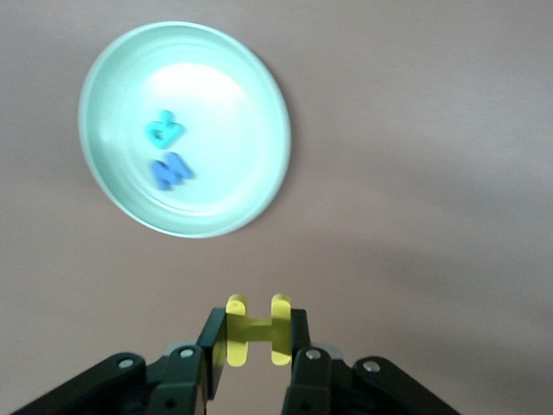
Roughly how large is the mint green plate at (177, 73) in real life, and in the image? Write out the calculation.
Physical span ≈ 19.9 cm
Opposite edges: (184, 22), (184, 236)
Span in the image = 236 - 22 = 214 px
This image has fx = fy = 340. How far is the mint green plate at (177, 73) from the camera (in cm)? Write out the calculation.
Depth = focal length × physical span / span in the image = 340 × 19.9 / 214 = 31.6 cm
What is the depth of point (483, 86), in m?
0.305
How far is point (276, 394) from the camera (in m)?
0.441
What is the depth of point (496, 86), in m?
0.304
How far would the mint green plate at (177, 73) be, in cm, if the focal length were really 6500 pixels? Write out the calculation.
Depth = focal length × physical span / span in the image = 6500 × 19.9 / 214 = 604.4 cm
